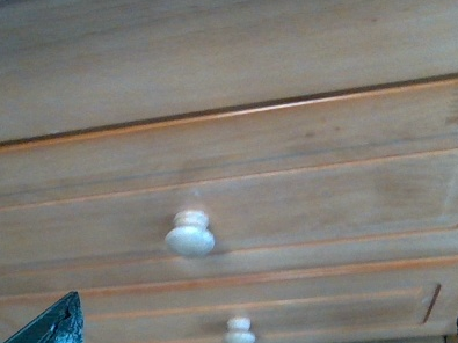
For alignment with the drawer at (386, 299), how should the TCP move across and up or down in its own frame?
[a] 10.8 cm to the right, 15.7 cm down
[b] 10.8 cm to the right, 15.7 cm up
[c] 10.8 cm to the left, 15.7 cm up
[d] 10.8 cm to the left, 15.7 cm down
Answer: a
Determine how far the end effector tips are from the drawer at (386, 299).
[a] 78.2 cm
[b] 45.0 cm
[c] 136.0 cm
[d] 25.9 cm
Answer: d
